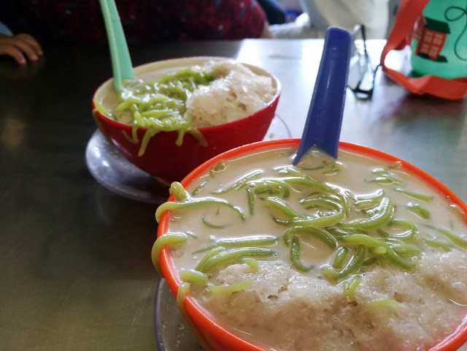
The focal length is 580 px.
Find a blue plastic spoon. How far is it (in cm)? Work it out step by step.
Pixel: (327, 96)
Endpoints: (294, 164), (342, 30)
Span in the image = sqrt((342 - 294)**2 + (164 - 30)**2) = 142 px
Physical span ~ 7.9 cm
Distance = focal length * physical span / span in the image = 580 * 7.9 / 142 = 32.3 cm
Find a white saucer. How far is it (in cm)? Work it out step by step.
Pixel: (138, 178)
Endpoints: (94, 176), (290, 137)
Span in the image = sqrt((290 - 94)**2 + (176 - 137)**2) = 200 px
Physical span ~ 14.5 cm
Distance = focal length * physical span / span in the image = 580 * 14.5 / 200 = 42.0 cm
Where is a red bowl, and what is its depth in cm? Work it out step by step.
Pixel: (165, 142)
Endpoints: (102, 133), (270, 123)
Span in the image = sqrt((270 - 102)**2 + (133 - 123)**2) = 168 px
Physical span ~ 10.8 cm
Distance = focal length * physical span / span in the image = 580 * 10.8 / 168 = 37.3 cm
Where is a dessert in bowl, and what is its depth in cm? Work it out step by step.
Pixel: (185, 112)
Endpoints: (99, 129), (279, 93)
Span in the image = sqrt((279 - 99)**2 + (129 - 93)**2) = 184 px
Physical span ~ 12.0 cm
Distance = focal length * physical span / span in the image = 580 * 12.0 / 184 = 37.8 cm
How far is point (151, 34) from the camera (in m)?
0.744
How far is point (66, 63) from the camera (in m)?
0.631
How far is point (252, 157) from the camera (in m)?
0.320
